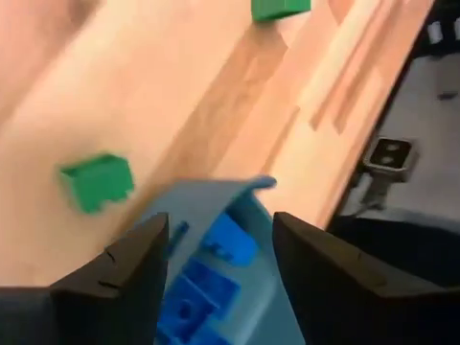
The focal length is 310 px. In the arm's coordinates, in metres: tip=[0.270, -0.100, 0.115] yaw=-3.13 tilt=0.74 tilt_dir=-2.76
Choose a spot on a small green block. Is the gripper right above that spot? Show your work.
Small green block: pixel (97, 177)
Going straight down, the gripper lands at: (118, 200)
Gap right in the picture ≈ -0.012 m
Gap up in the picture ≈ 0.013 m
Picture right, in the arm's axes = (cos(yaw), sin(yaw)) = (cos(-3.13), sin(-3.13)) = (-1.000, -0.012)
Picture up, in the arm's axes = (-sin(yaw), cos(yaw)) = (0.012, -1.000)
Move = gap right × picture right + gap up × picture up = -0.012 × (-1.000, -0.012) + 0.013 × (0.012, -1.000) = (0.012, -0.013) m
New position = tip + move = (0.270, -0.100) + (0.012, -0.013) = (0.282, -0.113) m
Length of the move = √(0.012² + (-0.013)²) = 0.018 m
Lined up (within 0.02 m)? 0.018 < 0.02, so yes
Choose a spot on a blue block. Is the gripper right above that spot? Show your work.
Blue block: pixel (229, 242)
Going straight down, the gripper lands at: (118, 200)
Gap right in the picture ≈ 0.081 m
Gap up in the picture ≈ -0.039 m
Picture right, in the arm's axes = (cos(yaw), sin(yaw)) = (cos(-3.13), sin(-3.13)) = (-1.000, -0.012)
Picture up, in the arm's axes = (-sin(yaw), cos(yaw)) = (0.012, -1.000)
Move = gap right × picture right + gap up × picture up = 0.081 × (-1.000, -0.012) + (-0.039) × (0.012, -1.000) = (-0.081, 0.038) m
New position = tip + move = (0.270, -0.100) + (-0.081, 0.038) = (0.189, -0.062) m
Length of the move = √((-0.081)² + 0.038²) = 0.089 m
Lined up (within 0.02 m)? 0.089 ≥ 0.02, so no
